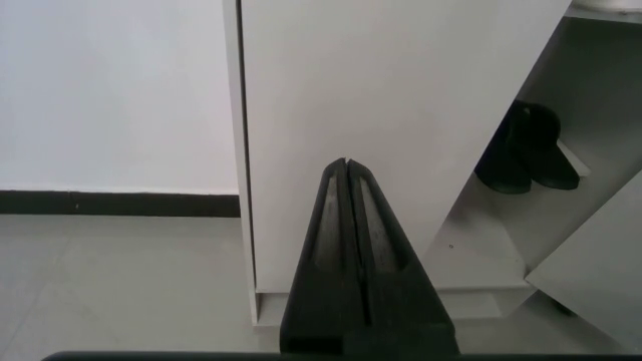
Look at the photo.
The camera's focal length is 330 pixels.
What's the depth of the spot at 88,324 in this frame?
55.6 centimeters
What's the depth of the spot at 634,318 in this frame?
45.7 centimeters
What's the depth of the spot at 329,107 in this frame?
26.1 centimeters
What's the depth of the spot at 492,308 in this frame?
64.3 centimeters
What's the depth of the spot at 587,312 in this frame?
49.9 centimeters
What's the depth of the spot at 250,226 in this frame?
34.9 centimeters
